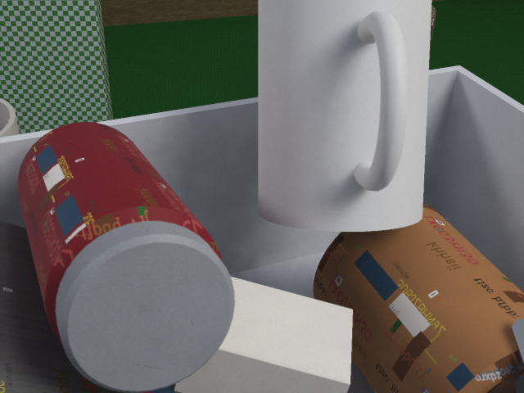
### Which would the camera see as farther away: the jar located at (121, 261) or the mug located at (342, 112)?
A: the mug
B: the jar
A: the mug

### Report the depth value at the box located at (278, 346).
A: 443 mm
B: 739 mm
C: 1232 mm
D: 266 mm
D: 266 mm

### 800 mm: is the surface at (70, 39) farther than that from the camera?
A: Yes
B: No
A: Yes

### What's the distance to the surface at (486, 273) from the camera position?
A: 478 mm
B: 143 mm
C: 214 mm
D: 320 mm
D: 320 mm

